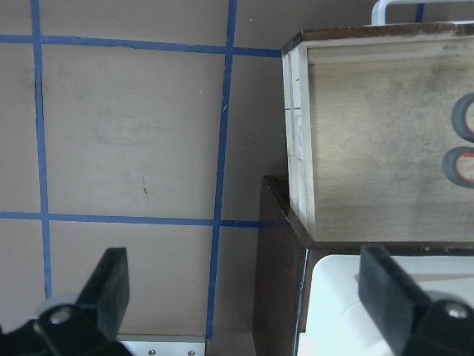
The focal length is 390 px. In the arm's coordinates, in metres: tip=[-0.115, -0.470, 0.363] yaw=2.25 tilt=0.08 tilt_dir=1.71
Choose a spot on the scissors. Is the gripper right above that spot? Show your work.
Scissors: at (462, 128)
Going straight down, the gripper lands at: (212, 119)
Offset right in the picture ≈ 0.263 m
Offset up in the picture ≈ -0.002 m
Picture right, in the arm's axes = (cos(yaw), sin(yaw)) = (cos(2.25), sin(2.25)) = (-0.628, 0.778)
Picture up, in the arm's axes = (-sin(yaw), cos(yaw)) = (-0.778, -0.628)
Move = offset right × picture right + offset up × picture up = 0.263 × (-0.628, 0.778) + (-0.002) × (-0.778, -0.628) = (-0.164, 0.206) m
Goal = tip + move = (-0.115, -0.470) + (-0.164, 0.206) = (-0.279, -0.264) m
Distance to move = √((-0.164)² + 0.206²) = 0.263 m
Lined up (within 0.02 m)? 0.263 ≥ 0.02, so no
